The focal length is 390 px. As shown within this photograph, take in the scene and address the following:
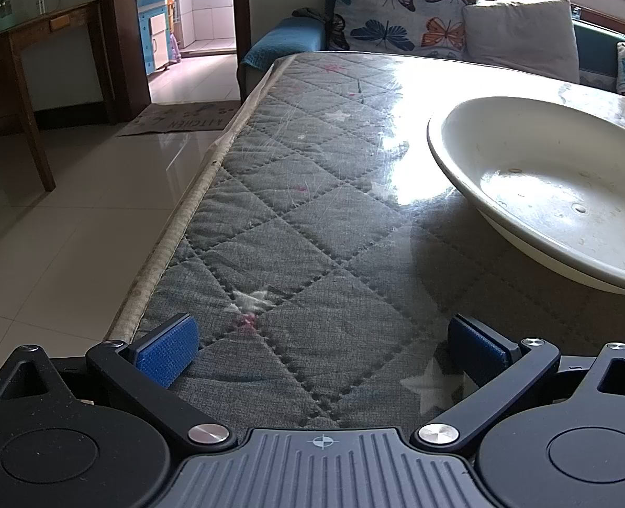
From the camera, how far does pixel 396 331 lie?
0.16 meters

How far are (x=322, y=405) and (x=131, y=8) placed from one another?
7.903 feet

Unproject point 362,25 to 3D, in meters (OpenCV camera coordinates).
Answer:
(0.202, -0.932, 1.403)

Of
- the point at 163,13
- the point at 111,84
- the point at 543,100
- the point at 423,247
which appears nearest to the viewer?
the point at 423,247

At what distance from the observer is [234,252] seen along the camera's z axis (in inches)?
7.80

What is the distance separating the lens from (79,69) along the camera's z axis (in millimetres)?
1797

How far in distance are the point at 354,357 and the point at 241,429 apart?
0.171 feet

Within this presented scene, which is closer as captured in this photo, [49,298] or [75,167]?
[49,298]

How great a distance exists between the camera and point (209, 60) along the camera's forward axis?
293.3 centimetres

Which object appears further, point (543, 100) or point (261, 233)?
point (543, 100)

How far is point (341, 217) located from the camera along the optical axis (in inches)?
8.61

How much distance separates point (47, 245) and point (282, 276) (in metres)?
1.41

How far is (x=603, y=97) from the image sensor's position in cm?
45.1

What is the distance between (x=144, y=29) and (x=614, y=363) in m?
3.07

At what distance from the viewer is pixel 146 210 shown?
4.418ft

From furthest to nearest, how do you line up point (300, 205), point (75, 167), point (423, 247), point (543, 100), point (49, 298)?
point (75, 167)
point (49, 298)
point (543, 100)
point (300, 205)
point (423, 247)

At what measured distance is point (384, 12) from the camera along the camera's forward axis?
1361 millimetres

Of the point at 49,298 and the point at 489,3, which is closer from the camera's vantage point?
the point at 49,298

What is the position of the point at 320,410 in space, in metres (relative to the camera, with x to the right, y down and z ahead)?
(0.002, 0.057, 0.134)

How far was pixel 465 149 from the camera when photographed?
236 mm

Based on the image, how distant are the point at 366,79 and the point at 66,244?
1.25 meters

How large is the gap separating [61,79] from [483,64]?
2320mm

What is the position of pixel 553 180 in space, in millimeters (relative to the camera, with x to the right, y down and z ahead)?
(175, -51, 243)
